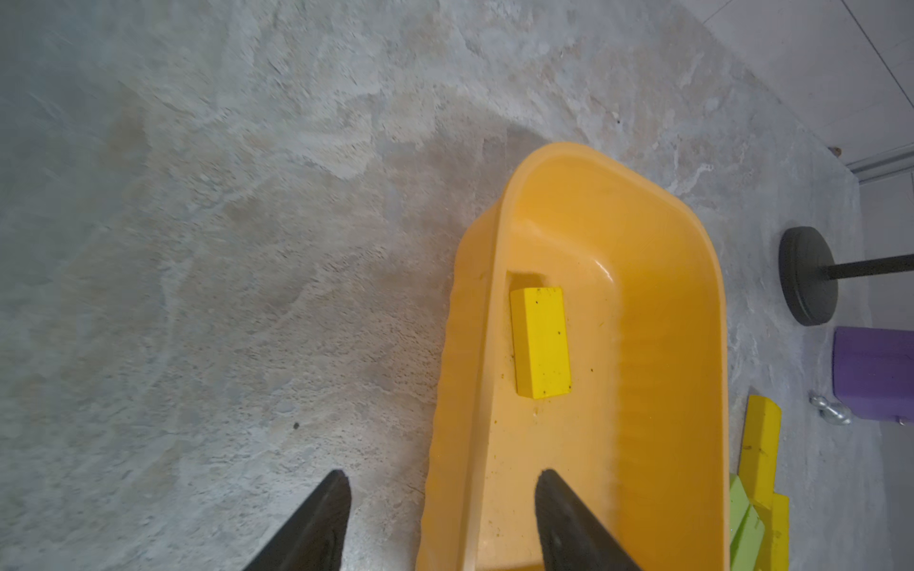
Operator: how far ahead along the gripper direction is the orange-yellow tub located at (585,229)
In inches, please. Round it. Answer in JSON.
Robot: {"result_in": 6}
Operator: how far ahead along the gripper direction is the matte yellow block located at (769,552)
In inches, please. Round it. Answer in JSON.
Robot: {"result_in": 3}
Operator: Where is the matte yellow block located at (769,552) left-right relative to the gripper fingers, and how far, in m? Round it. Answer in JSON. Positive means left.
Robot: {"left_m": -0.27}
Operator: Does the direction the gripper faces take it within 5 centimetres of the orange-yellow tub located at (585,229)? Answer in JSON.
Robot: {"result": false}
